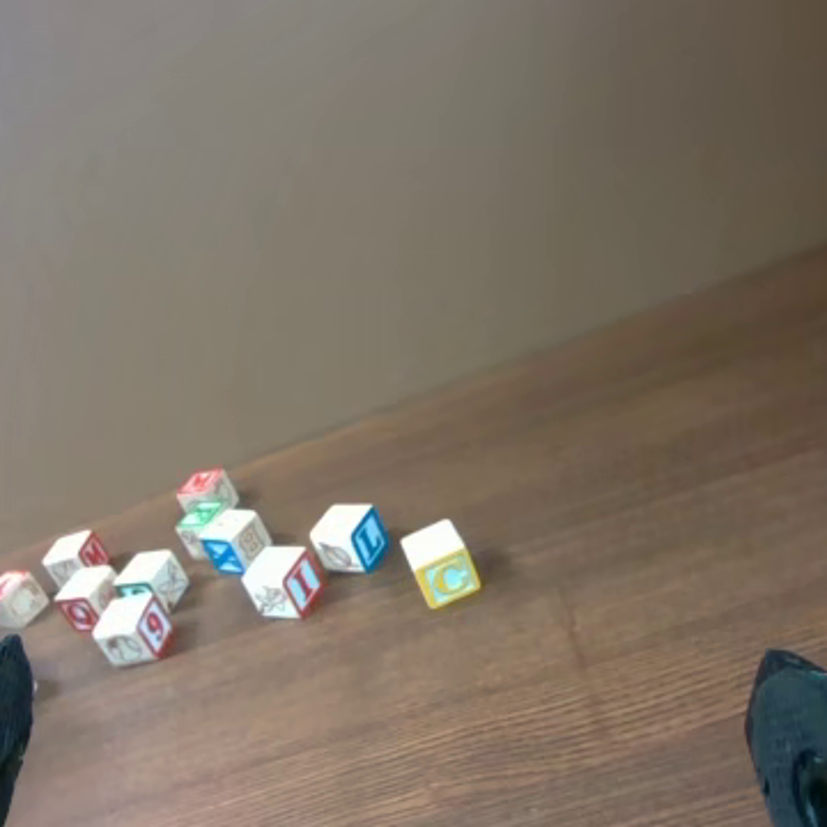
**With the larger-looking cube @ column 435, row 552 as the goal, is the required motion of the red-lettered cube @ column 88, row 593 to the left or to the right in the image?**
Right.

**Will moving the gripper forward by 48 cm undershoot the larger-looking cube @ column 435, row 552 at the fingertips?**
No.

